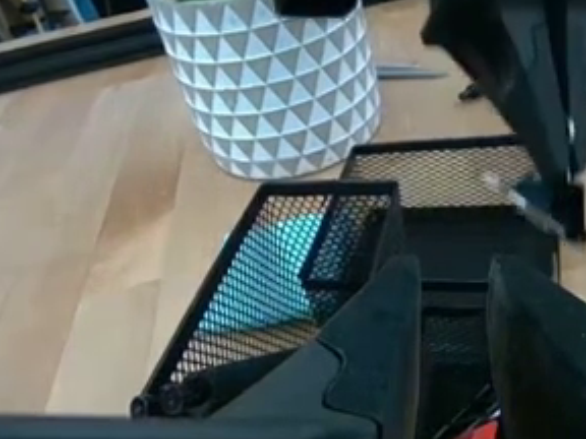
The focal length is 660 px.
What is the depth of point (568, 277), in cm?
31.4
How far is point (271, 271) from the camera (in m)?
0.238
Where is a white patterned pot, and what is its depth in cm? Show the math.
Location: (275, 74)
Edge pixels: (180, 81), (375, 81)
Size in the image = 375 - 180 = 195 px
Physical size ≈ 12.4 cm
Depth = focal length × physical size / size in the image = 660 × 12.4 / 195 = 42.0 cm
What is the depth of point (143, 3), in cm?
92.4
